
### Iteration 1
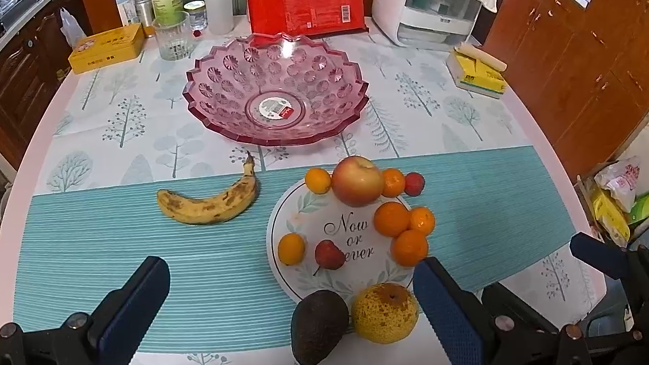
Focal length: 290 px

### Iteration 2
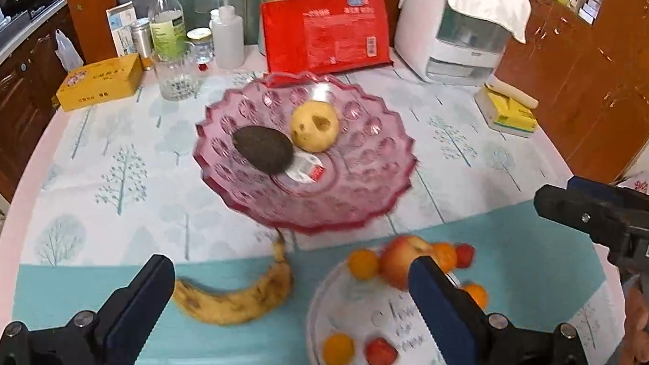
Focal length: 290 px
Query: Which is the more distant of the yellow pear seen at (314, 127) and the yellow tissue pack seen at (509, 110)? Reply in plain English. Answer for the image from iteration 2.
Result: The yellow tissue pack is the more distant one.
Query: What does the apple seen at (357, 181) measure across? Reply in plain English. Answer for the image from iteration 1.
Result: 6.3 cm or so.
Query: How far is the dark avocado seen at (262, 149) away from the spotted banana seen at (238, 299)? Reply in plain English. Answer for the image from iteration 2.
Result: Roughly 17.9 cm in a straight line.
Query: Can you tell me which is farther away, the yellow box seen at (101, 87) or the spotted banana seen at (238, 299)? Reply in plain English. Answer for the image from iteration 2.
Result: The farther one is the yellow box.
